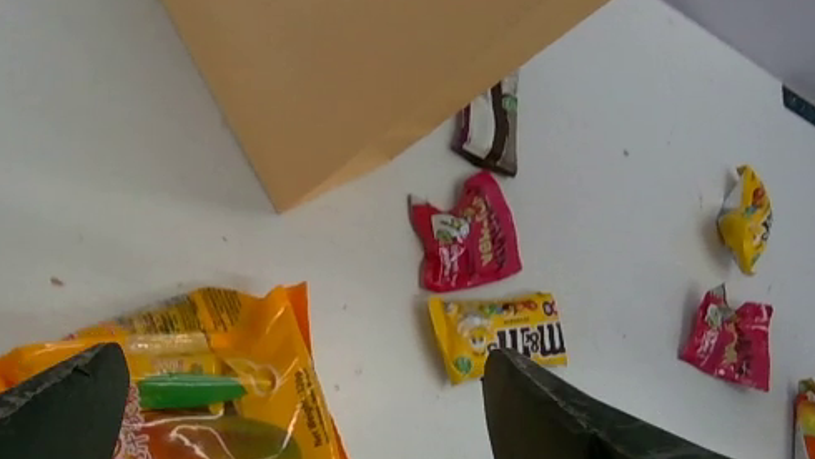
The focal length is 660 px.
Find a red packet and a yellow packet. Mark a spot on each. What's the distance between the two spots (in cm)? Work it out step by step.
Red packet: pixel (727, 346), depth ≈ 61.6 cm
Yellow packet: pixel (745, 218), depth ≈ 64.8 cm
Offset in the image plane ≈ 13.1 cm
Depth offset = 64.8 − 61.6 = 3.2 cm
Distance = √(offset in the image plane² + depth offset²) = √(13.1² + 3.2²) = 13.5 cm
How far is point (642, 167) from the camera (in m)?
0.637
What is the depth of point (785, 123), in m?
0.784
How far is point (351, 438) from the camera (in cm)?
43.4
